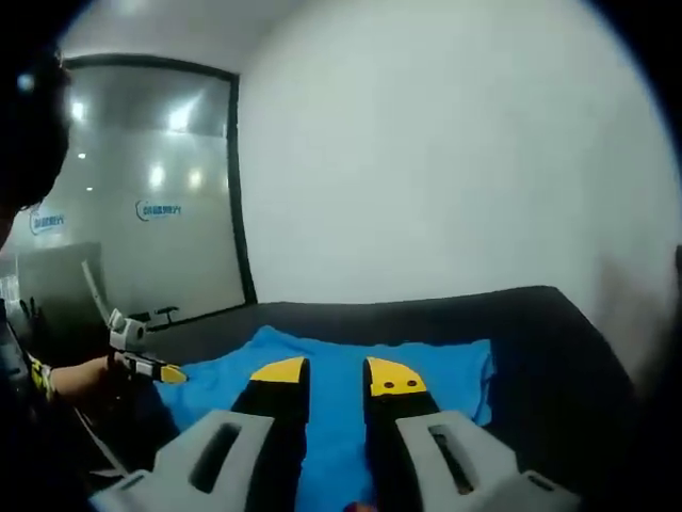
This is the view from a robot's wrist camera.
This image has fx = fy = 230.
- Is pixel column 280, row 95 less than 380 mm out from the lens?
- No.
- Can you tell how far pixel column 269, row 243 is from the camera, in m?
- The camera is 1.020 m from pixel column 269, row 243.
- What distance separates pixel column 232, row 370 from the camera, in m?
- 0.312 m from the camera.
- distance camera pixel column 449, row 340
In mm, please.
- Roughly 313 mm.
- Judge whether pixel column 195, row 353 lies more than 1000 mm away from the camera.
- No.
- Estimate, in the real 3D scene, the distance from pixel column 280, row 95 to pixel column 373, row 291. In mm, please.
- approx 991 mm
